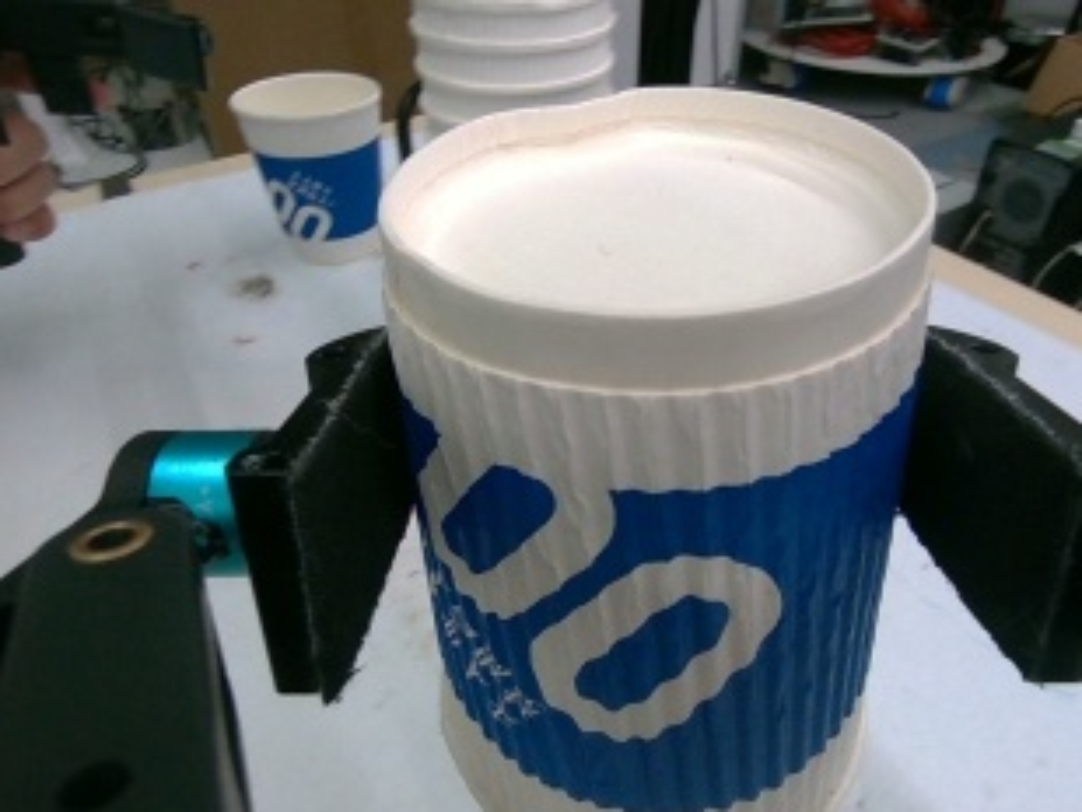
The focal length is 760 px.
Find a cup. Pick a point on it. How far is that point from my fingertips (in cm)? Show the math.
Where the fingertips would meet: pixel (652, 462), depth: about 11.2 cm
Cup: pixel (656, 239), depth: about 7.9 cm
Forward = object depth - fingertip depth = 7.9 - 11.2 = -3.3 cm
Right of the fingertips: about -0.2 cm
Down from the fingertips: about -2.5 cm
Straight-line distance = sqrt(forward^2 + right^2 + down^2) = sqrt((-3.3)^2 + (-0.2)^2 + (-2.5)^2) = 4.1 cm
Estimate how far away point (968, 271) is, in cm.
46.3
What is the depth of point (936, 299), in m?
0.43
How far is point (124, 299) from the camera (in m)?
0.43
